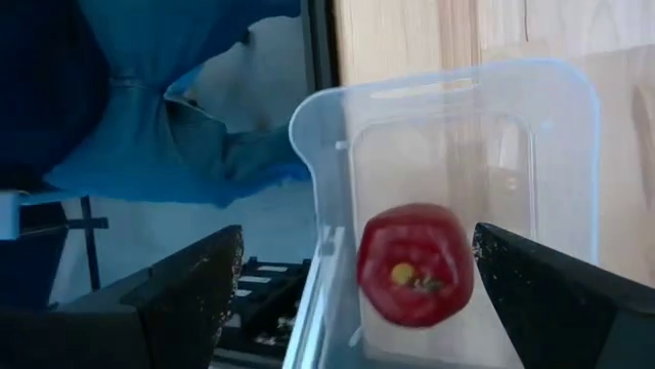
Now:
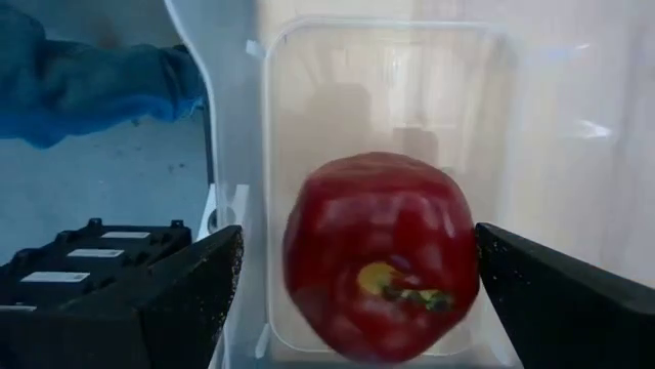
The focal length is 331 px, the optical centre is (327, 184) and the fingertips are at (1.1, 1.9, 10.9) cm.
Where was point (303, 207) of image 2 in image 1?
[364, 236]
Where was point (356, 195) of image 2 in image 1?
[391, 225]
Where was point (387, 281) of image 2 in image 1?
[409, 275]
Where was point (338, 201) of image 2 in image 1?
[381, 230]
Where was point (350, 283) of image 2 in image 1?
[388, 278]
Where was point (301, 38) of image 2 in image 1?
[372, 132]
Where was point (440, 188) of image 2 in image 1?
[443, 217]
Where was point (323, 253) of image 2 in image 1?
[372, 262]
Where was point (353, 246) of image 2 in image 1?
[388, 255]
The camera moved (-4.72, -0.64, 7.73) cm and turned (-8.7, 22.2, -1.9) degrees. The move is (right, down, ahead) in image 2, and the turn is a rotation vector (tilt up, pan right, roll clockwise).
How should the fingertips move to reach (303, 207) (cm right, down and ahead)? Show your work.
Match in image 1: (364, 236)
Lens distortion: small
With the camera's turn undone = (364, 236) rotated by (8.7, -22.2, 1.9) degrees = (232, 185)
Parallax in x = 232 - 303 = -71 px
Pixels from centre = 232 - 327 = -95 px
Depth = (focal length * move right - pixels from centre * move ahead) / parallax = (331 * (-4.72) - (-95) * 7.73) / (-71) = (-1562.32 - (-734.35)) / (-71) = -827.97 / (-71) = 11.7 cm
Right of the camera = (x - centre x) * depth / focal length = (303 - 327) * 11.7 / 331 = -0.8 cm
Down from the camera = (y - centre y) * depth / focal length = (207 - 184) * 11.7 / 331 = 0.8 cm
Offset = (right, down, depth) - fingertips = (-0.8, 0.8, 11.7) - (1.1, 1.9, 10.9) = (-1.9, -1.1, 0.8) cm
Would closing now pinch that exact spot? maybe
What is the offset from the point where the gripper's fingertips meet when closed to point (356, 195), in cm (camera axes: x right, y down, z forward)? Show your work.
Match in image 1: (391, 225)
Lens distortion: small
With the camera's turn undone = (391, 225) rotated by (8.7, -22.2, 1.9) degrees = (260, 174)
Parallax in x = 260 - 356 = -96 px
Pixels from centre = 260 - 327 = -67 px
Depth = (focal length * move right - pixels from centre * move ahead) / parallax = (331 * (-4.72) - (-67) * 7.73) / (-96) = (-1562.32 - (-517.91)) / (-96) = -1044.41 / (-96) = 10.9 cm
Right of the camera = (x - centre x) * depth / focal length = (356 - 327) * 10.9 / 331 = 1.0 cm
Down from the camera = (y - centre y) * depth / focal length = (195 - 184) * 10.9 / 331 = 0.4 cm
Offset = (right, down, depth) - fingertips = (1.0, 0.4, 10.9) - (1.1, 1.9, 10.9) = (-0.1, -1.5, 0.0) cm
Would closing now pinch that exact spot? maybe
